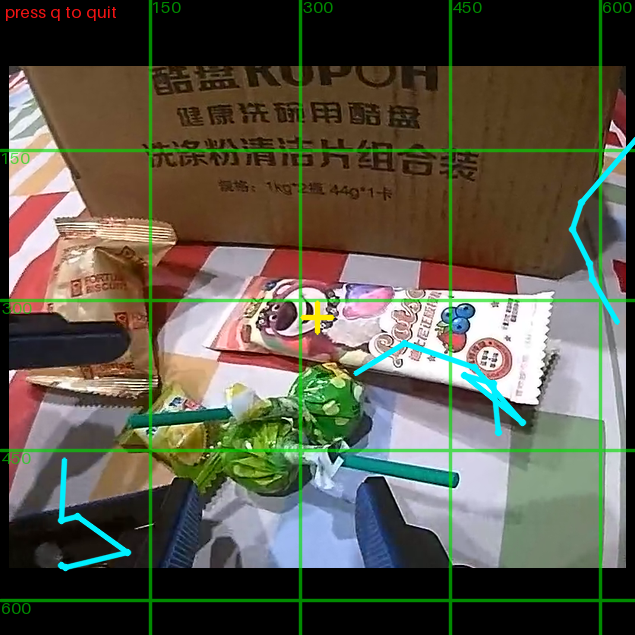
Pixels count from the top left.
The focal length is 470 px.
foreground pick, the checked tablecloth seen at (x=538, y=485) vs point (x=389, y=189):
The checked tablecloth seen at (x=538, y=485).
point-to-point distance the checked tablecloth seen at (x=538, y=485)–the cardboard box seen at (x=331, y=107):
14.3 cm.
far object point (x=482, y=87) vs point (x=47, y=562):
Point (x=482, y=87).
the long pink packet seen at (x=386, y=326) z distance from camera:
15.2 cm.
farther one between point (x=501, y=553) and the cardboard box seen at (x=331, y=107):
The cardboard box seen at (x=331, y=107).
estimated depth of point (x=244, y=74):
14.6 cm.
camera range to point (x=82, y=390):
16.7 cm.
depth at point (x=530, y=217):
16.6 cm.
